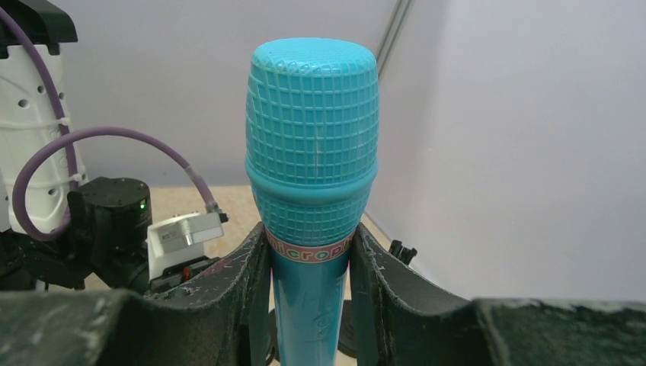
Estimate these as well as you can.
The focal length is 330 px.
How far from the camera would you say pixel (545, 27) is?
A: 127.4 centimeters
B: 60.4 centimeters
B
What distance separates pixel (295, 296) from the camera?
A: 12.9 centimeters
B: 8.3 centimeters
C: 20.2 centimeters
A
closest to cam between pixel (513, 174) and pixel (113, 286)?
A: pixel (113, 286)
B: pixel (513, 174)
A
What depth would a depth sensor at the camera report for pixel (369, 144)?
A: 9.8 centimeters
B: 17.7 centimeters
A
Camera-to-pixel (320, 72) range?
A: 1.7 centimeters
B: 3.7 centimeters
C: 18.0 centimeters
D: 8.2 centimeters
D
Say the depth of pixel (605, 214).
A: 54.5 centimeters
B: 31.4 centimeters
A
